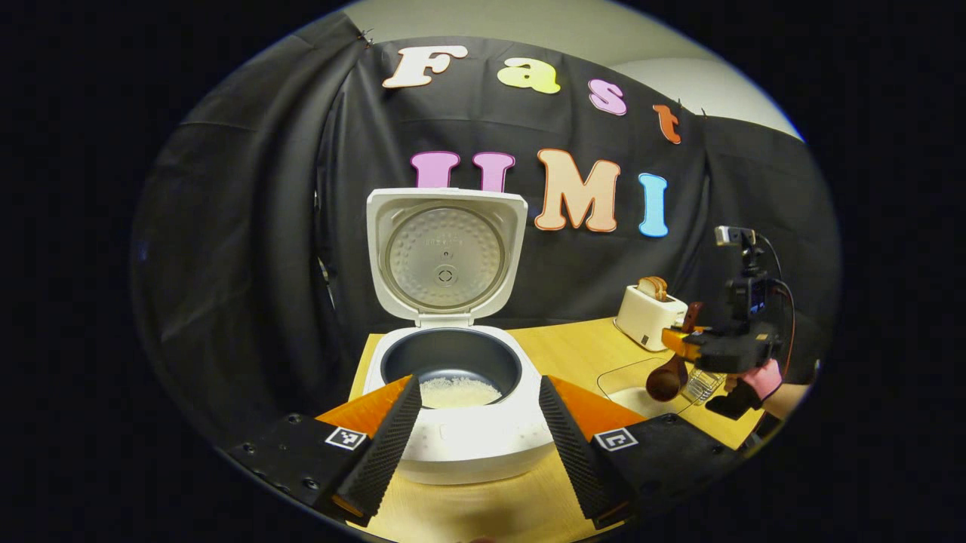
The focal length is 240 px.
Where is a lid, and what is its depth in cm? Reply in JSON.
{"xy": [444, 231], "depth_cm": 32.7}
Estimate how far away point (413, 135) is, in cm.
57.6
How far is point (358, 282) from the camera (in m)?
0.627
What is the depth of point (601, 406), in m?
0.092
